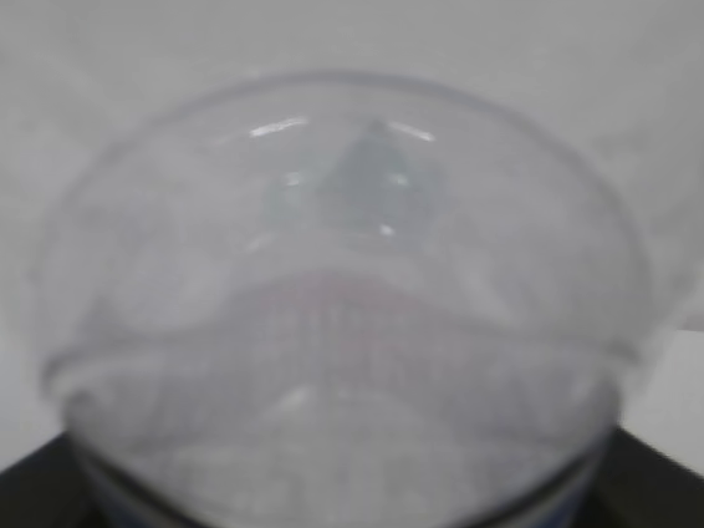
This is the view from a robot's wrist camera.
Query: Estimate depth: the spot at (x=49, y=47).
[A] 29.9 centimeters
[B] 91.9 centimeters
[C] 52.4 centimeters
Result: [A] 29.9 centimeters
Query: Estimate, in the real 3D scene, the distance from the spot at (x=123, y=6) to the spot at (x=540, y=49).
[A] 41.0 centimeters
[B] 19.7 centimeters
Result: [B] 19.7 centimeters
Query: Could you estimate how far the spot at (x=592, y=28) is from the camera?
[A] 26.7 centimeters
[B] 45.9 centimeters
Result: [A] 26.7 centimeters
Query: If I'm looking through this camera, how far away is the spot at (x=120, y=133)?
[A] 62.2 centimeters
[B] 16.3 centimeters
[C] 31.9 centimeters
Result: [C] 31.9 centimeters
